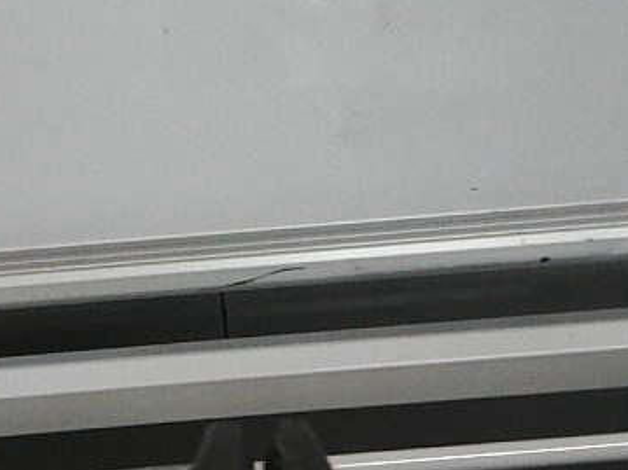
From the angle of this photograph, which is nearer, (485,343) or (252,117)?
(252,117)

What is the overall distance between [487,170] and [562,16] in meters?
0.04

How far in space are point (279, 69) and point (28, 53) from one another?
6.0 centimetres

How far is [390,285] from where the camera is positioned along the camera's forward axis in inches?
9.88

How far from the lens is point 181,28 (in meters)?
0.20

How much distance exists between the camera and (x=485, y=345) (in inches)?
10.50

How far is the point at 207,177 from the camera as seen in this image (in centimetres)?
22.7

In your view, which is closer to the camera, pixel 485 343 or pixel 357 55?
pixel 357 55

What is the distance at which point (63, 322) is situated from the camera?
248 mm

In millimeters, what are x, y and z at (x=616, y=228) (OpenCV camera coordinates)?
(84, -2, 248)

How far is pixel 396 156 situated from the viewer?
22.9cm

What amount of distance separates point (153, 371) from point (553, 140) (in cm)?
13.2

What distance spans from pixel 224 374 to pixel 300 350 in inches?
0.94

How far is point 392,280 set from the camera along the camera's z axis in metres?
0.25

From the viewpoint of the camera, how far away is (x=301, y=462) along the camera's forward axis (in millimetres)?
99

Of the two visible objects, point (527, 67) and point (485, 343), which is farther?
point (485, 343)

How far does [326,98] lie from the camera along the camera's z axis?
0.22m

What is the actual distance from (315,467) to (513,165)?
0.15 meters

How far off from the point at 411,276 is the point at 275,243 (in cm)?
4.1

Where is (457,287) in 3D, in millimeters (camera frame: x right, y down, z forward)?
(42, 15, 254)

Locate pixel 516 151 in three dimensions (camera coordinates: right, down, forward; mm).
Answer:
(53, -22, 232)
